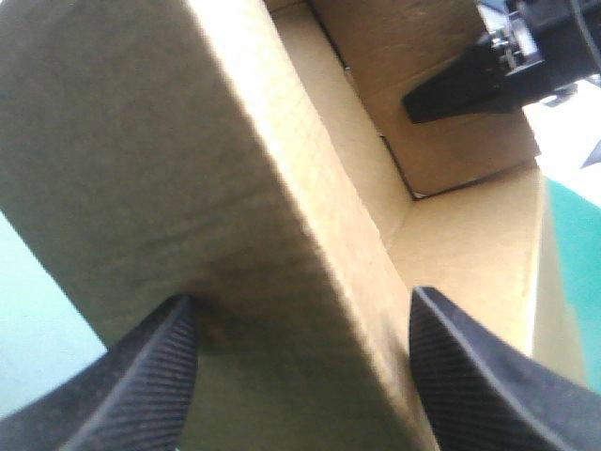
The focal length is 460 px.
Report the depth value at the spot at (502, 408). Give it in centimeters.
approx. 6.9 centimeters

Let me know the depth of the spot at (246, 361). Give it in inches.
approx. 4.8 inches

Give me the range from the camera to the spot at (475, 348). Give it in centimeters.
approx. 8.6 centimeters

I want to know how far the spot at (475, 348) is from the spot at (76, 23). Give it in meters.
approx. 0.101 meters

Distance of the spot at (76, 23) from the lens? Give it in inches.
approx. 3.8 inches

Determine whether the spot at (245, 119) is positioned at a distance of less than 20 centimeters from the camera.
yes

